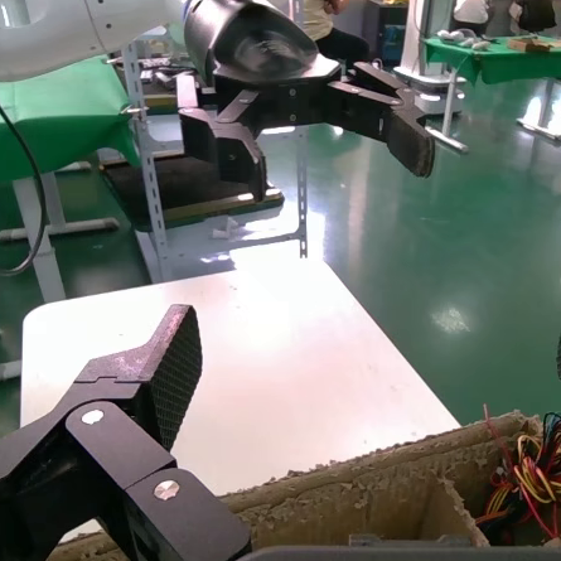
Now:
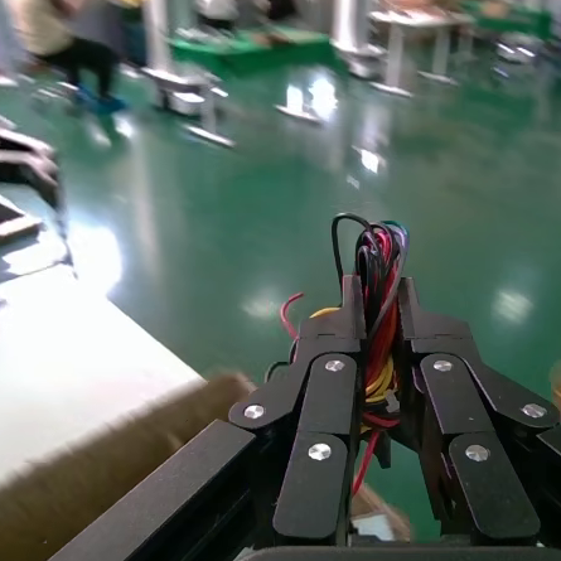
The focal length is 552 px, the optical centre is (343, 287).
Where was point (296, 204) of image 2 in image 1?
[522, 222]
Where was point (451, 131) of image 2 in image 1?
out of view
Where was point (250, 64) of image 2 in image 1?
[499, 70]
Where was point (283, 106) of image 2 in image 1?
[521, 118]
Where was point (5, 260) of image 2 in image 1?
[247, 227]
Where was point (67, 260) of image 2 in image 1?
[300, 236]
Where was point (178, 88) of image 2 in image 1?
[422, 87]
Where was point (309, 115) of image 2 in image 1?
[547, 130]
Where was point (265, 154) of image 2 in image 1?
[495, 164]
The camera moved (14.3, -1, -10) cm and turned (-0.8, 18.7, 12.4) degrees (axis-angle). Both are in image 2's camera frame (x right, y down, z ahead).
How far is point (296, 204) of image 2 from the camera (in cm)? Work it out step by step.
In image 1: (522, 222)
Lens distortion: small
Corrected for the turn = (522, 222) rotated by (0.8, -18.7, -12.4) degrees = (320, 201)
Parallax in x = 320 - 296 = 24 px
Pixels from centre = 320 - 343 = -23 px
Depth = (focal length · move right - pixels from centre · move ahead) / parallax = (552 · 14.3 - (-23) · (-10)) / 24 = (7893.6 - 230) / 24 = 7663.6 / 24 = 319.3 cm
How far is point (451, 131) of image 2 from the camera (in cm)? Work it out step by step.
In image 1: out of view, so can't triangulate
Depth by eye ≈ 434.5 cm
